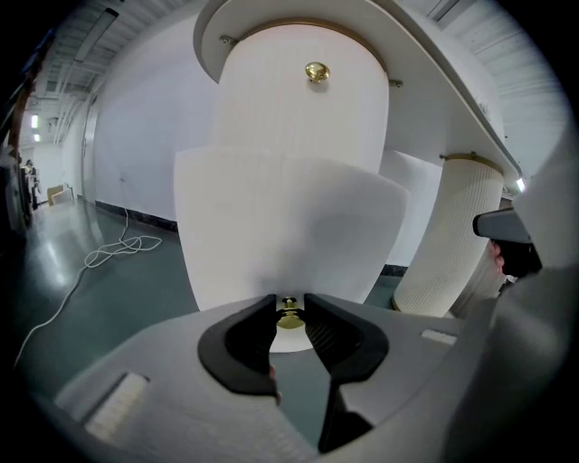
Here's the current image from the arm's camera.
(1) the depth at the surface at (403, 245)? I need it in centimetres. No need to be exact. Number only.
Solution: 73
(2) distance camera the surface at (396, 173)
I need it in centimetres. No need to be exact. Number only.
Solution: 59
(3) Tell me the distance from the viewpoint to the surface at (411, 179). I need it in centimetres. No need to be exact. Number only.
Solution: 59
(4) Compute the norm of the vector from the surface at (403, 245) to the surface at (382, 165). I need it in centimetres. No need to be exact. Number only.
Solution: 52
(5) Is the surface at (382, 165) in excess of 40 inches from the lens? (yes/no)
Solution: No.
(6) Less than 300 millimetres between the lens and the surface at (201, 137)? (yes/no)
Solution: No.
